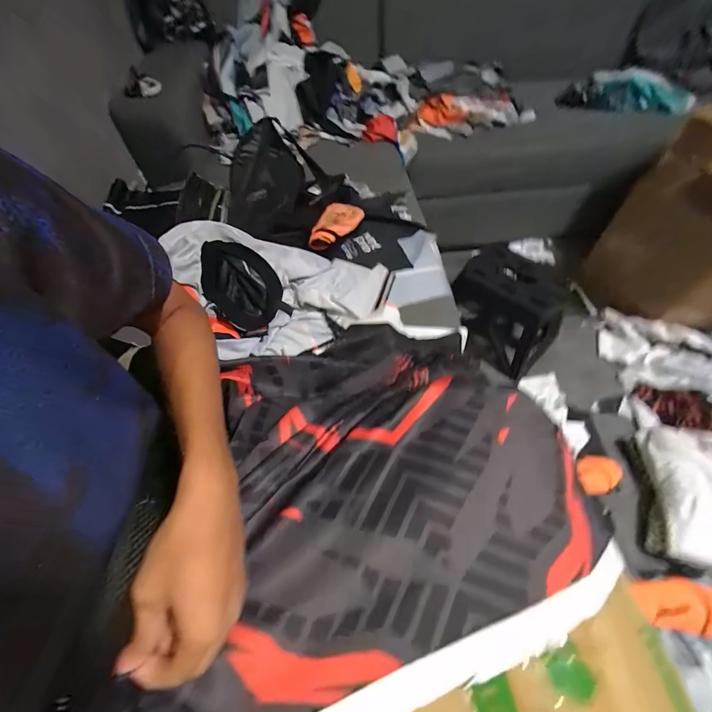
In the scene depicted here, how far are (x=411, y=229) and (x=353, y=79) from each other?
70.6 cm

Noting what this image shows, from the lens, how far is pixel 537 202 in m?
1.206

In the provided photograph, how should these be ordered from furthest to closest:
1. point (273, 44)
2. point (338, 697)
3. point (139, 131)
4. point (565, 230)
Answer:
point (565, 230)
point (273, 44)
point (139, 131)
point (338, 697)

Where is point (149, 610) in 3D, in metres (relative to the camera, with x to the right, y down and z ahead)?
(-0.135, 0.167, 0.213)

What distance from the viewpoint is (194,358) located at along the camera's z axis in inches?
12.91

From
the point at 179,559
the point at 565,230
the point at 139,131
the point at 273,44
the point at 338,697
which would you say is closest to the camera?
the point at 179,559

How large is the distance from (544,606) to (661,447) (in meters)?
0.749

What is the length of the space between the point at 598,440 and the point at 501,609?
2.687 feet

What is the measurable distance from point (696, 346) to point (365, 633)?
3.822ft

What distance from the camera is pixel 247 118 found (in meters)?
0.902

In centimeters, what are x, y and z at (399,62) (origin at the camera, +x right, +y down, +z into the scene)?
(13.8, -93.8, 104.0)

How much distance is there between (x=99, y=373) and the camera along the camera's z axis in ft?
0.751

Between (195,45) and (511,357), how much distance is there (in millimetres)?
1330

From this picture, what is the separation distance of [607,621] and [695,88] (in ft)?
5.025

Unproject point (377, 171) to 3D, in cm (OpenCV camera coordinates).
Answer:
(6.7, -57.8, 102.2)

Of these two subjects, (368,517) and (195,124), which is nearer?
(368,517)

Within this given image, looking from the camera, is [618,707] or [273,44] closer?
[618,707]

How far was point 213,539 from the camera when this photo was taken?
8.80 inches

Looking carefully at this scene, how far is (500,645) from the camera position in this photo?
263mm

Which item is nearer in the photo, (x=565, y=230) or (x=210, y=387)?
(x=210, y=387)

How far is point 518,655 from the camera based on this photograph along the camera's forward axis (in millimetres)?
260

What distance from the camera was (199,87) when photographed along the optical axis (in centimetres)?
97.8

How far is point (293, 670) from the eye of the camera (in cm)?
25.2
